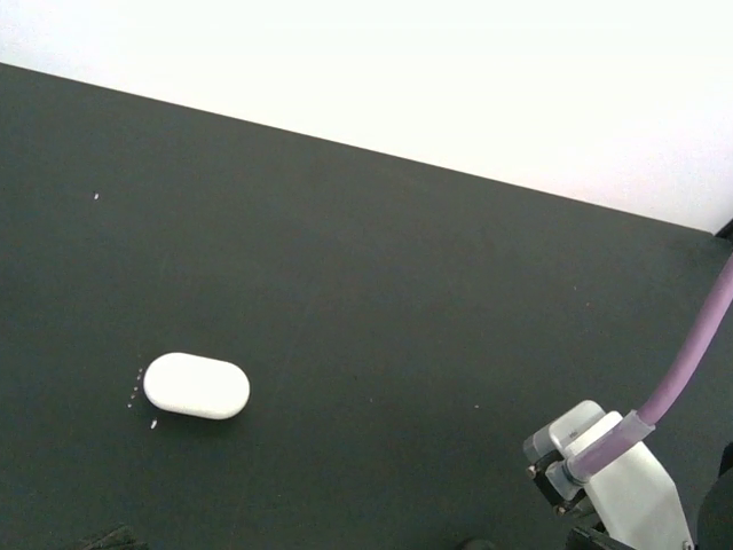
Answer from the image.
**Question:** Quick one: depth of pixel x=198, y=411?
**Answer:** About 311 millimetres

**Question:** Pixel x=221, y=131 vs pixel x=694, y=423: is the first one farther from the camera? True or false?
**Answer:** True

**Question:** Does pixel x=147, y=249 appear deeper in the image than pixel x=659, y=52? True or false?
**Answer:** False

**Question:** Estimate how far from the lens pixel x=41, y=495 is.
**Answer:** About 261 millimetres

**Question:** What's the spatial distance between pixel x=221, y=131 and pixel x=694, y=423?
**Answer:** About 574 millimetres

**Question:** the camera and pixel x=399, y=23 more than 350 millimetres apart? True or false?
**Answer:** True

